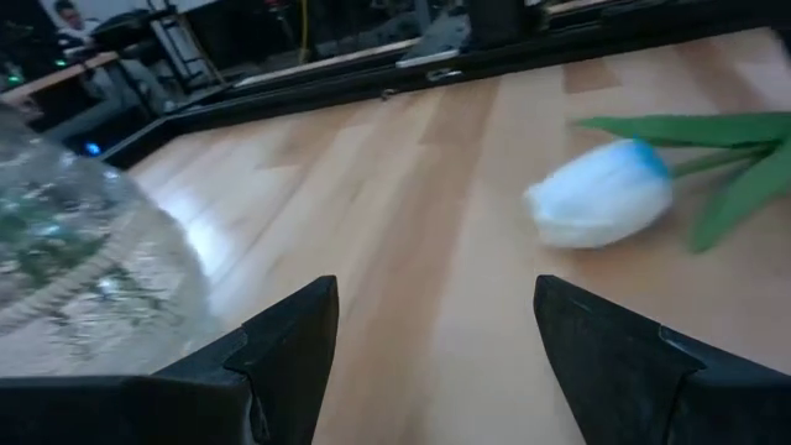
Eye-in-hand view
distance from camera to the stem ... 16 centimetres.
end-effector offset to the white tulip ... 6 centimetres right, 2 centimetres up, 3 centimetres forward.
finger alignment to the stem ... 11 centimetres right, 3 centimetres up.
